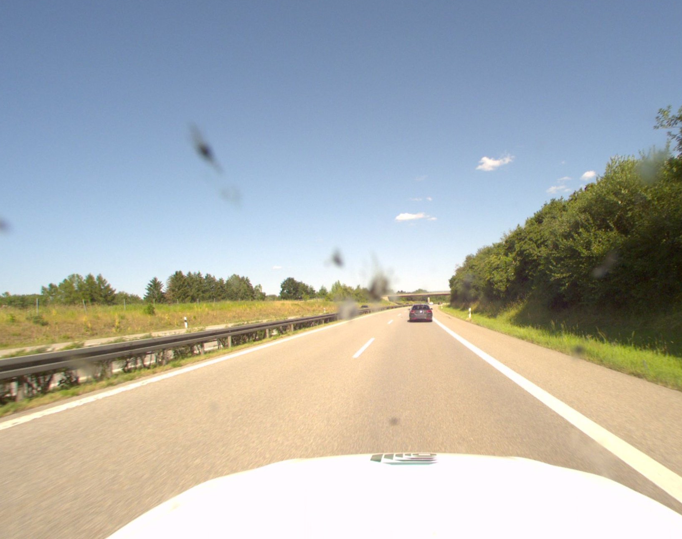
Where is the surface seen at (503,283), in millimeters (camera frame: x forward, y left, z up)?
(37630, -15922, -1389)

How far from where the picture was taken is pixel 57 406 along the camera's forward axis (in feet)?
21.8

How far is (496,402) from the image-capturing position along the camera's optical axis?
568cm

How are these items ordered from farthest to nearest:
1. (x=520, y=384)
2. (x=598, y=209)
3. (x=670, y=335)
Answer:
1. (x=598, y=209)
2. (x=670, y=335)
3. (x=520, y=384)

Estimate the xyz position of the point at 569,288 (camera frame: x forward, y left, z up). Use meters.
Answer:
(19.55, -11.93, -0.96)

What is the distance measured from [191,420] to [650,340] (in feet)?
45.8

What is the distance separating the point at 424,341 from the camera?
50.3 ft

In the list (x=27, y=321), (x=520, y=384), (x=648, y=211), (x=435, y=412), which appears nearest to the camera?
(x=435, y=412)

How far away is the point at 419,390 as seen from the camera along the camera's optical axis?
22.3 ft

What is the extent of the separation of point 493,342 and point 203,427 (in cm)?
1171

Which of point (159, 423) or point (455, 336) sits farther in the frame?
point (455, 336)

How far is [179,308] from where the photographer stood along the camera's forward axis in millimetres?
48808

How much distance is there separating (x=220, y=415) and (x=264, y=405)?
655mm

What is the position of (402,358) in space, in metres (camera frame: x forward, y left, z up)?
(10.63, -1.70, -2.38)

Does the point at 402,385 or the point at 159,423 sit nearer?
the point at 159,423

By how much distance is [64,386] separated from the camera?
335 inches

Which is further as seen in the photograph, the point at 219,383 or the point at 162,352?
the point at 162,352

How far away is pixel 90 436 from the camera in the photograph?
16.5 ft

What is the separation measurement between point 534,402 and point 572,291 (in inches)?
671

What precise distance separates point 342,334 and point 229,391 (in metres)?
12.1

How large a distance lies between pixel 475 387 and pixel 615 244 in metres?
12.4

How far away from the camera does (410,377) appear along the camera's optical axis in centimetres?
795

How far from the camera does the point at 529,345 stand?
42.5 feet
